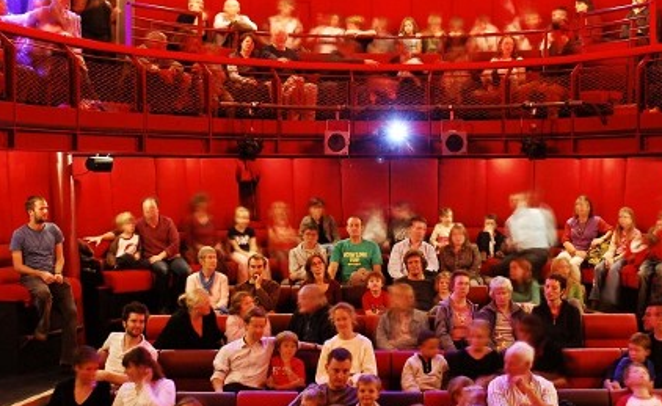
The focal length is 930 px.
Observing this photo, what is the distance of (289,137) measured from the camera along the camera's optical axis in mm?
11799

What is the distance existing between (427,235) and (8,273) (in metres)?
4.51

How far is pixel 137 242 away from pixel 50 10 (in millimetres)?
2980

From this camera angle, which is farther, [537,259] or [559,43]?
[559,43]

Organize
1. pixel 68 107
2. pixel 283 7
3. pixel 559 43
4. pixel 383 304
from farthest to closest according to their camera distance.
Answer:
pixel 283 7 > pixel 559 43 > pixel 68 107 > pixel 383 304

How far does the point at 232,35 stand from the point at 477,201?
4091mm

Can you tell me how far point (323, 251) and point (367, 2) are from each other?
27.8ft

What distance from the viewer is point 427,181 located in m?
12.0

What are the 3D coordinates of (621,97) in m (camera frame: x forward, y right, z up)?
(10.60, 3.40, 1.23)

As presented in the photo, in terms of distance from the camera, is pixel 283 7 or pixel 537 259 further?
pixel 283 7

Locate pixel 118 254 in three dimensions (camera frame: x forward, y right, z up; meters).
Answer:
(9.45, -2.12, -0.51)

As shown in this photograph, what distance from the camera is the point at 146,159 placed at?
1107 cm

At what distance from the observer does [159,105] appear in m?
10.7

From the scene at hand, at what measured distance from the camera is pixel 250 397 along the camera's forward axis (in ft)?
20.4

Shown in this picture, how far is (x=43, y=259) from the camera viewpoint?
8.43 meters

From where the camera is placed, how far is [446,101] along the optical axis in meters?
11.7

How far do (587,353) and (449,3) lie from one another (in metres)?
10.6

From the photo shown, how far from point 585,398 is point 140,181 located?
6365 mm

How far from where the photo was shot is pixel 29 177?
9.48 metres

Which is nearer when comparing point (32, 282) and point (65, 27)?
point (32, 282)

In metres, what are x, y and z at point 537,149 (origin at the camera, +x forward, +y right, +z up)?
(11.00, 2.48, 0.64)

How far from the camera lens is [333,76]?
12.0 meters

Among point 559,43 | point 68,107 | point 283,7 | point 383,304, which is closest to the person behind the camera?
point 383,304
